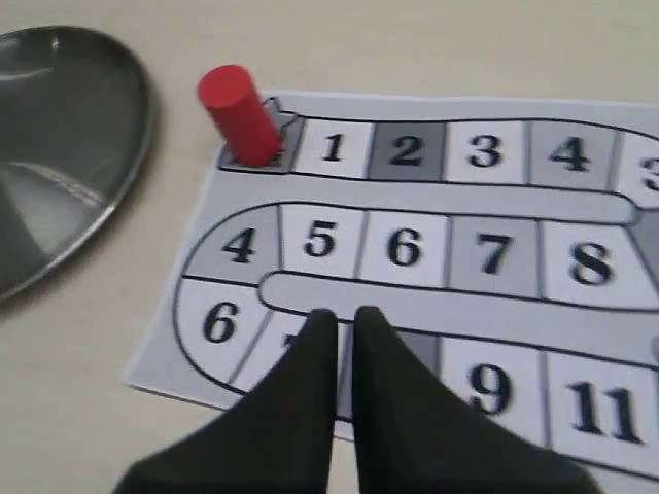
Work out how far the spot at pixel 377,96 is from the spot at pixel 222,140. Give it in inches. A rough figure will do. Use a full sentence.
As the crow flies, the spot at pixel 377,96 to the spot at pixel 222,140 is 4 in.
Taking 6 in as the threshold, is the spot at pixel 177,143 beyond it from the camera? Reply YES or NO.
YES
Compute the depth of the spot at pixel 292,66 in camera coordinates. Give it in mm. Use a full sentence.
Relative to the camera, the spot at pixel 292,66 sits at a depth of 373 mm.
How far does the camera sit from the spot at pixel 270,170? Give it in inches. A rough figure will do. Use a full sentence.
From the lens, the spot at pixel 270,170 is about 13 in away.
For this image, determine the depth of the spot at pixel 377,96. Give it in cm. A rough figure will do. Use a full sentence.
The spot at pixel 377,96 lies at roughly 34 cm from the camera.
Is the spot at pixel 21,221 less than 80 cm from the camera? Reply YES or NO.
YES
